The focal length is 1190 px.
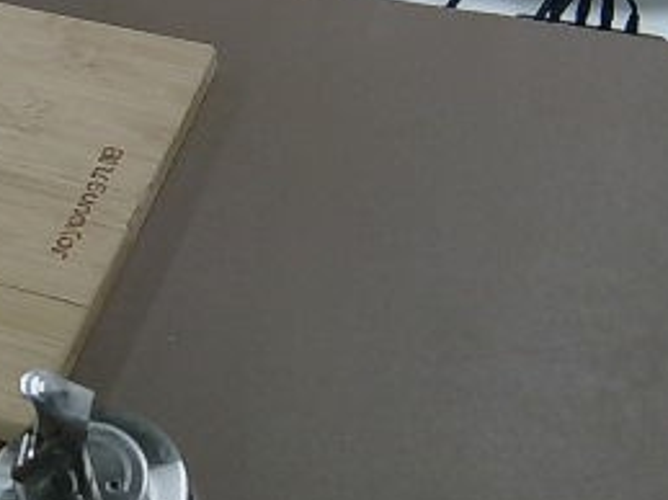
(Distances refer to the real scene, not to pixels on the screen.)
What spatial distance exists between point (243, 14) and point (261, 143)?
0.314 feet

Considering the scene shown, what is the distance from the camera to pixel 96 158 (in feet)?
1.815

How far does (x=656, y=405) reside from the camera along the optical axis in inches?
19.96

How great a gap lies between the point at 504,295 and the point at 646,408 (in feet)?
0.248

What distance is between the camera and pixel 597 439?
19.47 inches

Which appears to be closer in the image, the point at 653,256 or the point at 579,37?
the point at 653,256

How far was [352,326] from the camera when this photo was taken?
52.3cm

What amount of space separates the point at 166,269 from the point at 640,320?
0.207 m

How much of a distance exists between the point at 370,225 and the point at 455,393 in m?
0.095

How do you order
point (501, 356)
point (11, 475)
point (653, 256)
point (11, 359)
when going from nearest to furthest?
point (11, 475), point (11, 359), point (501, 356), point (653, 256)

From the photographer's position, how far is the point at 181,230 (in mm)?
550

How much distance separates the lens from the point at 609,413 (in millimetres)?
503

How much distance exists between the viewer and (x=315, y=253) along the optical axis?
0.546m

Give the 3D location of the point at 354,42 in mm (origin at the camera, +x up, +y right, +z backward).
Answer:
(109, 10, -636)

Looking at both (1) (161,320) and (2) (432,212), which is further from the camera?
(2) (432,212)

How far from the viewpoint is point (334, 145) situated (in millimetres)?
590

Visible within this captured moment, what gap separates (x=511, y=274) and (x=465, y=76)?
5.03 inches

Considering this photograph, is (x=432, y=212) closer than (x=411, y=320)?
No

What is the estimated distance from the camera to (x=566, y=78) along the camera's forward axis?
626 millimetres

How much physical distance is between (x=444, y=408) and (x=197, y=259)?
0.425ft

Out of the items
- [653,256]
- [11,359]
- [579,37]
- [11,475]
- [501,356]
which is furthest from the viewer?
[579,37]

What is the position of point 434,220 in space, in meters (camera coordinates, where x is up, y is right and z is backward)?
(0.014, 0.046, -0.562)

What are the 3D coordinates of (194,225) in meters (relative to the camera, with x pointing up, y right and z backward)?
(0.011, -0.065, -0.553)
